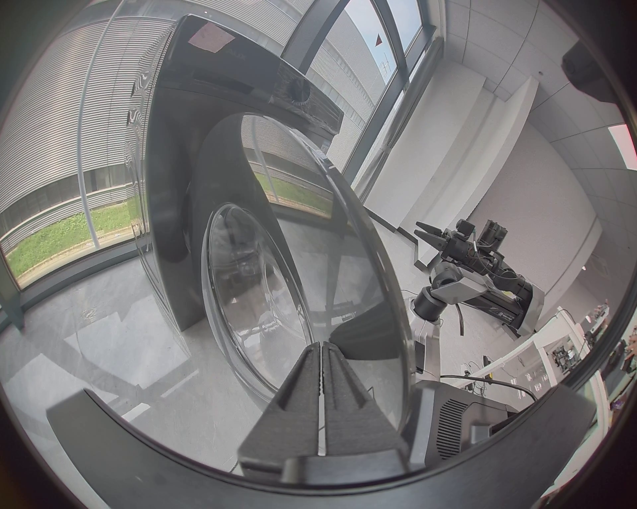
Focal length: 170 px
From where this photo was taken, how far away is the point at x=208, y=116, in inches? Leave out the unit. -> 8.6
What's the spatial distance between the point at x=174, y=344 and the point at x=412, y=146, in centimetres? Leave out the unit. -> 311.3
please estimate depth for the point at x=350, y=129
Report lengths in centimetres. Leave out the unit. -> 157.9
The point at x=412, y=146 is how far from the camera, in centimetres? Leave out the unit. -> 205.8
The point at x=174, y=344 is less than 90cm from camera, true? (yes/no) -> yes
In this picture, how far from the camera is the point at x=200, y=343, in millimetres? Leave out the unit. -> 526
